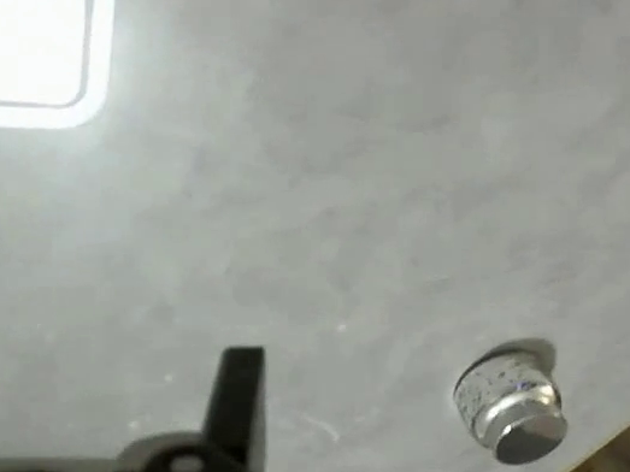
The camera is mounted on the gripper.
**For my lab report, what is the width of the greyish round button? [mm]**
78 mm

